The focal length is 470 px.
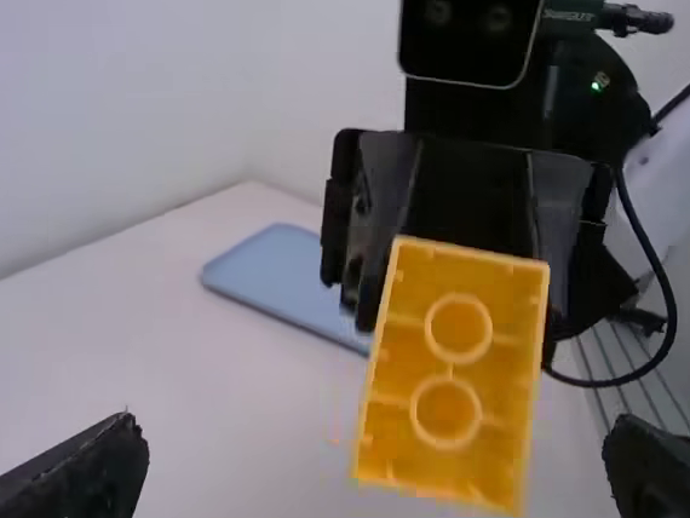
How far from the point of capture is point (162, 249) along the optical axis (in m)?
0.65

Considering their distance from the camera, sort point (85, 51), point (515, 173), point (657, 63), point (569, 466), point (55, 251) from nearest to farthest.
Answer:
point (515, 173) < point (569, 466) < point (85, 51) < point (55, 251) < point (657, 63)

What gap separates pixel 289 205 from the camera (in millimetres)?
943

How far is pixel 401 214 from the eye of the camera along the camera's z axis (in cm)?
11.9

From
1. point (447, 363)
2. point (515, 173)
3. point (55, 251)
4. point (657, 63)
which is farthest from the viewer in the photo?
point (657, 63)

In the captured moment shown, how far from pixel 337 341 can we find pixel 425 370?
48.4cm

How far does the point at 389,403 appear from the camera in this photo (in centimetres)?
8.8

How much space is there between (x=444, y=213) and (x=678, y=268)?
80.5 centimetres

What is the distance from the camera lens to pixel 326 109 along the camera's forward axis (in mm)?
895

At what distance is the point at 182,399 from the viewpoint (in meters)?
0.42

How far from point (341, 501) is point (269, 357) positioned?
0.588 feet

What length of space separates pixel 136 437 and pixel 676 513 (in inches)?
3.80

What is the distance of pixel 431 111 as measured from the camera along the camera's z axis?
17.7 cm

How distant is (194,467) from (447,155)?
0.32 metres

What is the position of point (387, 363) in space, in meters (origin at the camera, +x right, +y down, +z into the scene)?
(0.008, 0.020, 0.090)

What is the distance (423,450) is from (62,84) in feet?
1.89

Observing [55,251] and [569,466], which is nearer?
[569,466]

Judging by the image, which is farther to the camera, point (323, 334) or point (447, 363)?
point (323, 334)

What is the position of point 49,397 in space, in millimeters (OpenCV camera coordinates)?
(-238, 112, 387)

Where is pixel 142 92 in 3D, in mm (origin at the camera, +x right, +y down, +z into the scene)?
(-265, -218, 635)

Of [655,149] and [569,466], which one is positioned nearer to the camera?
[655,149]

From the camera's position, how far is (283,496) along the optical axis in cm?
36.2

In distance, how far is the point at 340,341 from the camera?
56.6 centimetres
